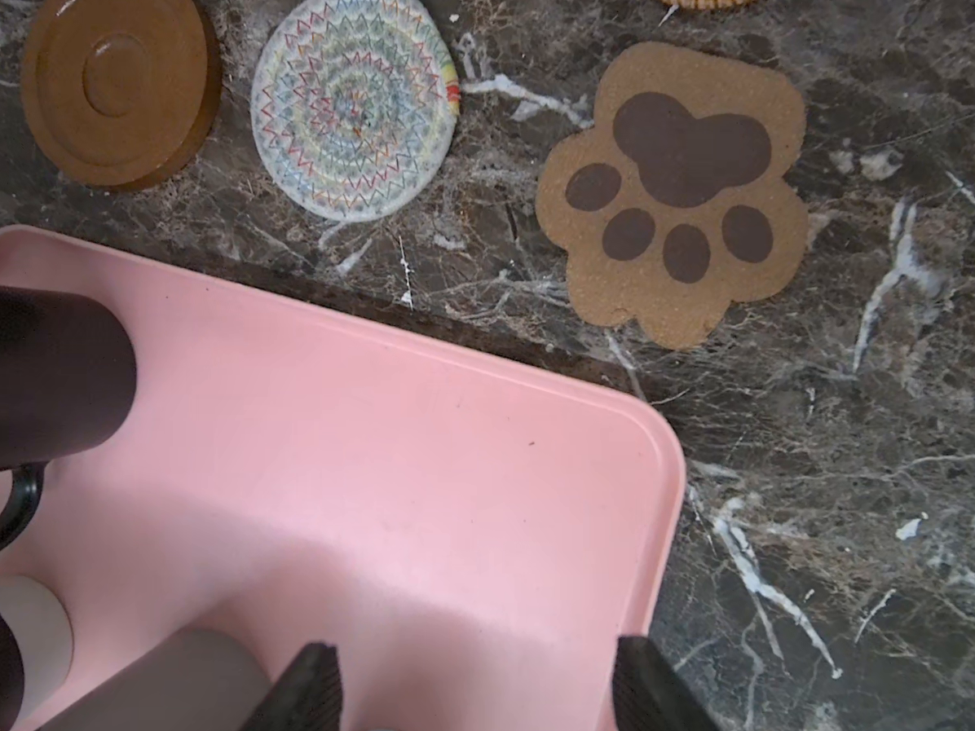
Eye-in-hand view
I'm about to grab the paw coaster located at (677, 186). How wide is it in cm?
11.6 centimetres

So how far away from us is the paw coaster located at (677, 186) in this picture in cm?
24.3 centimetres

